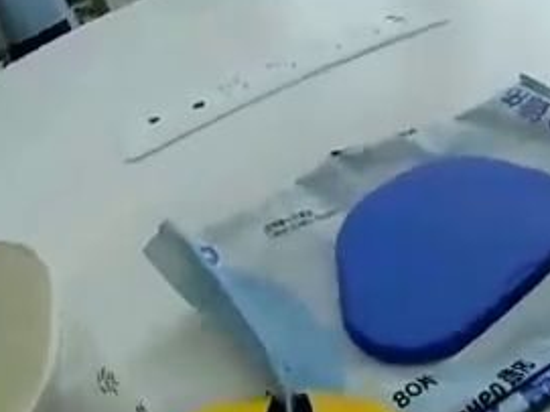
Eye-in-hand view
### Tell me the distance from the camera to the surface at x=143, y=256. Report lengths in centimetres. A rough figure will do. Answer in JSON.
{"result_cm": 19}

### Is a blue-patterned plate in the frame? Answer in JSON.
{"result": false}

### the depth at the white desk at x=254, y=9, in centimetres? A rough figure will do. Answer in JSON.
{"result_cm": 47}

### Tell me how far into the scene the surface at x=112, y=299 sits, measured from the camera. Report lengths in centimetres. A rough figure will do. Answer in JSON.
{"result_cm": 18}

